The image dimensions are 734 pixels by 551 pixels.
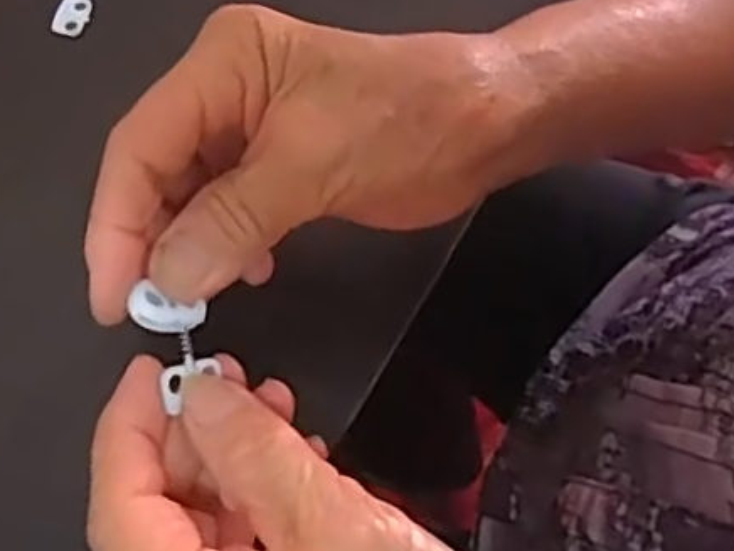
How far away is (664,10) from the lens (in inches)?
11.54

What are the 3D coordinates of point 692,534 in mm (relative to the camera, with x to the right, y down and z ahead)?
(102, 80, 337)

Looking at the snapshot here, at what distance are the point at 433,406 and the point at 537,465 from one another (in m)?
0.382

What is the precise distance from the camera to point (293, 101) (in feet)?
0.794

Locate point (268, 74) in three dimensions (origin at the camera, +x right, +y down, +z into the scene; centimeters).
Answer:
(-2.6, -5.3, 24.5)

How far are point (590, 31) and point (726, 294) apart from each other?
166 mm

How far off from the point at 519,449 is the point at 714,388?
0.129 metres

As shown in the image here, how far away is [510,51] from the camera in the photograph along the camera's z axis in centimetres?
26.1

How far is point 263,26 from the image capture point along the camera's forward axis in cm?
24.7

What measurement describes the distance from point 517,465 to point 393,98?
0.259m

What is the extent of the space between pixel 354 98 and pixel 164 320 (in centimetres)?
7.8

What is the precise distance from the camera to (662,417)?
1.187 ft

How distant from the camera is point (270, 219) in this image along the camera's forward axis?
253 millimetres

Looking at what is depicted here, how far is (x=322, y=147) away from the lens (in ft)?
0.789

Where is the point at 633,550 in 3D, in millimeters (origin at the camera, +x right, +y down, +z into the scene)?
(87, 89, 352)

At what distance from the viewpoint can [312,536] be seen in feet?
0.718

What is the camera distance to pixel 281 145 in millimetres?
243
